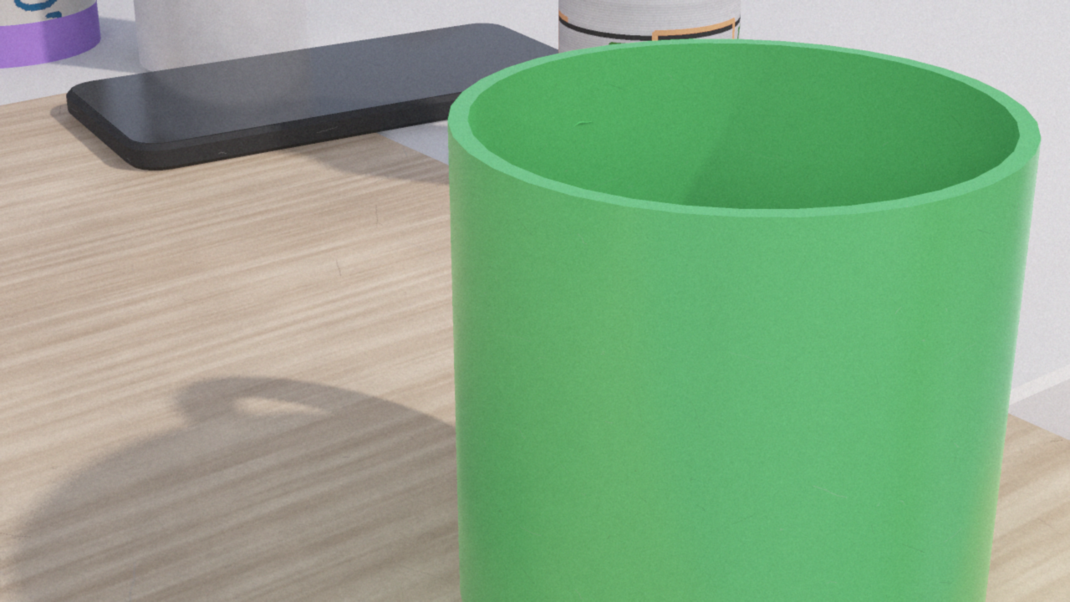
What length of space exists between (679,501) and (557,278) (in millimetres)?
36

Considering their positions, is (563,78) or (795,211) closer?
(795,211)

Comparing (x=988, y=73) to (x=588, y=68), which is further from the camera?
(x=988, y=73)

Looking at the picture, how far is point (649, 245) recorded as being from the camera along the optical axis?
22.2cm

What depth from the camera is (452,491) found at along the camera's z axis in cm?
32.0

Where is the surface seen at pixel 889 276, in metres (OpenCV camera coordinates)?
(0.047, -0.003, 0.223)

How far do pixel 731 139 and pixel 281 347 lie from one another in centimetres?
12.6

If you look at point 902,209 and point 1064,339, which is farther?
point 1064,339

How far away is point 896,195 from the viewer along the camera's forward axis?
11.48 inches

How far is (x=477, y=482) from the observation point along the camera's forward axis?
262 millimetres

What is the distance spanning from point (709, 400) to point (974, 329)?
0.04 m

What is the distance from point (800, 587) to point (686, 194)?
0.296 ft

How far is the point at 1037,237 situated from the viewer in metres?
0.44

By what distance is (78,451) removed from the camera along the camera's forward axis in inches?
13.18

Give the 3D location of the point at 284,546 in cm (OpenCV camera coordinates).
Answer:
(-4.5, 4.4, 30.2)

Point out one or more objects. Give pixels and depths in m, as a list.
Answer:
- mug (733,329): 0.223 m

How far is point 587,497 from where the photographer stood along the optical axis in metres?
0.24

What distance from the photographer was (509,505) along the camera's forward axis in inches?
10.01
